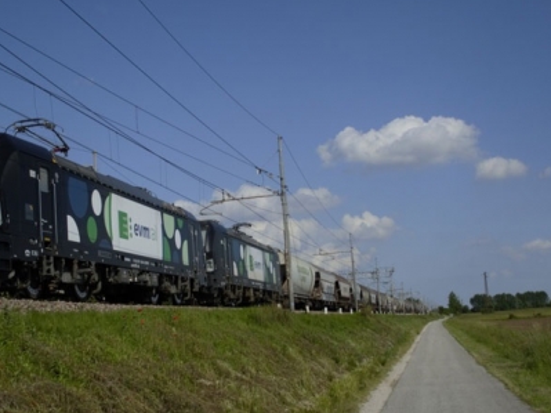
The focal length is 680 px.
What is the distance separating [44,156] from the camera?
658 inches

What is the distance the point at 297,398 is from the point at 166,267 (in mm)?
12099

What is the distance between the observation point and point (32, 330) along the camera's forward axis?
933 centimetres

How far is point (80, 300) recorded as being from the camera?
61.0ft

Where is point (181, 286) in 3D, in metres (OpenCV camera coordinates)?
(-3.72, 3.17, 26.59)

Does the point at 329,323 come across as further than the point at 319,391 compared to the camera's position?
Yes

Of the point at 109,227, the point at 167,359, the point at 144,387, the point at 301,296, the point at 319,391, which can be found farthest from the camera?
the point at 301,296

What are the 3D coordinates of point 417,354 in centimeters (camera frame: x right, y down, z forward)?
(675, 707, 3257)

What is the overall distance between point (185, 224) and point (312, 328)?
7.04m

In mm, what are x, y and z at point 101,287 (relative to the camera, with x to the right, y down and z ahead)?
(-5162, 2426, 19898)

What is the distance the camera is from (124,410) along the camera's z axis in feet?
26.3

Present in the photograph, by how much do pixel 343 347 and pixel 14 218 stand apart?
1382 cm

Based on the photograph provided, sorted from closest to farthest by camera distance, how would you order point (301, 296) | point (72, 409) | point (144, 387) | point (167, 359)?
point (72, 409) < point (144, 387) < point (167, 359) < point (301, 296)

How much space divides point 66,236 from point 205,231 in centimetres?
1419

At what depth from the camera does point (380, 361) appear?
26.3m

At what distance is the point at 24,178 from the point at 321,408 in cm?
840

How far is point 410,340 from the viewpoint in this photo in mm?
50067

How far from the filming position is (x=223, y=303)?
113ft

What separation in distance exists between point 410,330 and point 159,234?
46127 millimetres

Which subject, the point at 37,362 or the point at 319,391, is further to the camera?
the point at 319,391

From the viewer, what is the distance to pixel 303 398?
1357cm

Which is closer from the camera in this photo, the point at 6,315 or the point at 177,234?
the point at 6,315

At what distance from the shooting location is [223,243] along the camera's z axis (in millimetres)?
33377
